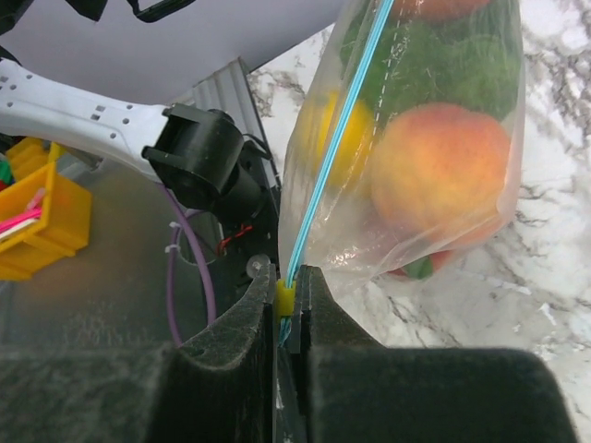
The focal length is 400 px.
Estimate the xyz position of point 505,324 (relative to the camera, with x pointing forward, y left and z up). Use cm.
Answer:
(31.3, -16.9, -8.3)

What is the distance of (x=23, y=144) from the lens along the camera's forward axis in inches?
83.21

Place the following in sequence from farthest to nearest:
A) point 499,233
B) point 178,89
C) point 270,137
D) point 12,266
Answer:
point 178,89 > point 12,266 > point 270,137 > point 499,233

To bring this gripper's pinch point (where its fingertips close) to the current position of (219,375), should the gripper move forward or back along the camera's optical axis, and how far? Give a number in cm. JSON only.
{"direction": "back", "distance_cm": 10.6}

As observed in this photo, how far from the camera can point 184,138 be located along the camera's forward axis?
37.9 centimetres

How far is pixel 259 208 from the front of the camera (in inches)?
18.37

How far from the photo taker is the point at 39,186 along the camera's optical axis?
1.984ft

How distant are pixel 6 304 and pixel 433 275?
634 millimetres

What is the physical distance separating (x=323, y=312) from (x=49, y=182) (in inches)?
23.77

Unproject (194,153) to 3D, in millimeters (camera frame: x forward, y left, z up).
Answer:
(372, 92, 62)

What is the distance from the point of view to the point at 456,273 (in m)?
0.348

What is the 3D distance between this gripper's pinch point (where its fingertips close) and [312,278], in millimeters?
22

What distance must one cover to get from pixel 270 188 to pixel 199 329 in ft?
0.597

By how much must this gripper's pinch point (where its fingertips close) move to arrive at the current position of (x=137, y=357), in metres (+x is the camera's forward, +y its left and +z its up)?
(-0.115, 0.012, 0.008)

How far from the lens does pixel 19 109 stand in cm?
38.1

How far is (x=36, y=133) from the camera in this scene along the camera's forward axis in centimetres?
39.9

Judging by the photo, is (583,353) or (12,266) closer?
(583,353)

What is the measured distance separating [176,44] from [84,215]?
29.6 centimetres

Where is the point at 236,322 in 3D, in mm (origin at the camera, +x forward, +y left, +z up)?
(91, 13, -23)

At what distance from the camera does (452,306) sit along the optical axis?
33.7 cm

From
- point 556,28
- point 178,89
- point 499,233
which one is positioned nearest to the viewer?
point 499,233

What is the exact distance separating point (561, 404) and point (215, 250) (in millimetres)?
468

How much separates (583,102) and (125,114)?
433 millimetres

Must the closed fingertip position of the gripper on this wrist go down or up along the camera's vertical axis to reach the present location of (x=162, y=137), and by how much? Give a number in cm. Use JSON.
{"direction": "up", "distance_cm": 9.7}

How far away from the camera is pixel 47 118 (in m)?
0.380

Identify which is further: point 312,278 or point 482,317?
point 482,317

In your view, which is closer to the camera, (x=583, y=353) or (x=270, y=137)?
(x=583, y=353)
